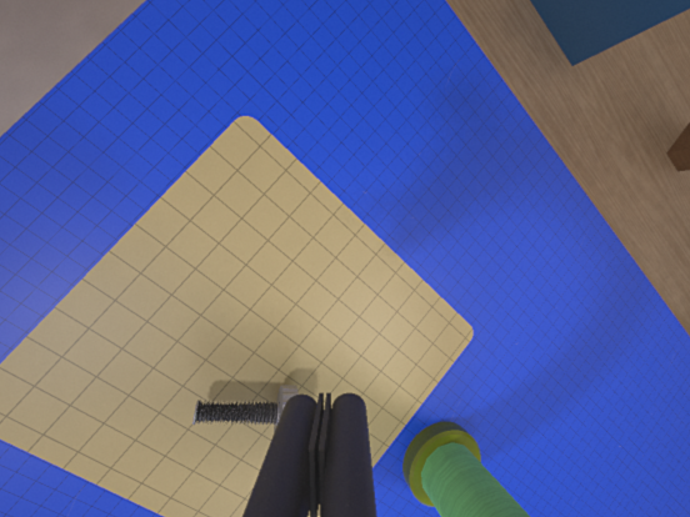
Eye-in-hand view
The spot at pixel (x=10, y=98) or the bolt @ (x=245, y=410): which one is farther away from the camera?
spot at pixel (x=10, y=98)
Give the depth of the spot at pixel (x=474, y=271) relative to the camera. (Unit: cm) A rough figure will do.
37
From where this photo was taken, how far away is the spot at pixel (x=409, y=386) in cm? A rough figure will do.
37
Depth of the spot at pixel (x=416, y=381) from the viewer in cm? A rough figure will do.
37
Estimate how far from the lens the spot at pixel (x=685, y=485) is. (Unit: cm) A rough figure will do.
51
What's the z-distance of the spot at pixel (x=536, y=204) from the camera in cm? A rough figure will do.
38
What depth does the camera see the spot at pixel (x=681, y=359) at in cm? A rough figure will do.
48
